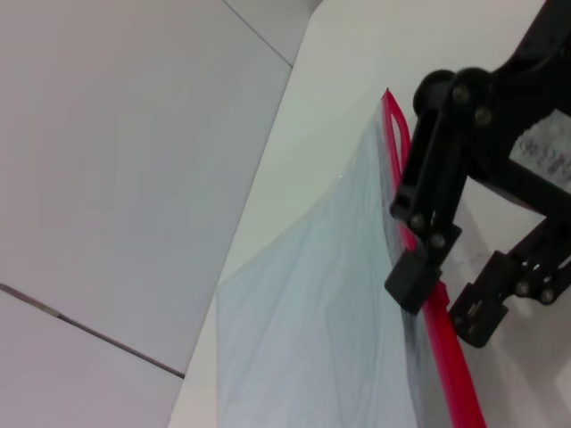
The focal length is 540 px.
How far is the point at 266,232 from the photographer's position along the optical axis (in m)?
0.458

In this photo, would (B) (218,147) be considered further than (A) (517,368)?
Yes

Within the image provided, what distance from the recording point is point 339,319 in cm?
32.3

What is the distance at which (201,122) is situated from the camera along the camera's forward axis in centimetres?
50.4

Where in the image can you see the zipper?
(456, 374)

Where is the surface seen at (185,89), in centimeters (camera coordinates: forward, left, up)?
(50.1, 8.7, 11.7)

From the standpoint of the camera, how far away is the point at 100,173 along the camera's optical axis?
42.4 cm

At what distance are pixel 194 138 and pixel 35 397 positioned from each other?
0.247 m

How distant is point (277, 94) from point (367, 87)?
0.151 metres

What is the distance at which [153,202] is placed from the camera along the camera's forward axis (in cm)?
45.1

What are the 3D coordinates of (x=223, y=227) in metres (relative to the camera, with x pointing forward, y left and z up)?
(0.494, 0.051, -0.010)

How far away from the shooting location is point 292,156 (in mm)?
505

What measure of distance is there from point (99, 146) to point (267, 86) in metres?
0.220

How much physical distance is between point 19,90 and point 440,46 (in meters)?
0.312

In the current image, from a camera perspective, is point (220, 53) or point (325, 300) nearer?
point (325, 300)

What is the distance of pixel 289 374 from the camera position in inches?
12.99

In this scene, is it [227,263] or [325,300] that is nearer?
[325,300]

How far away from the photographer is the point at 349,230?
1.204ft
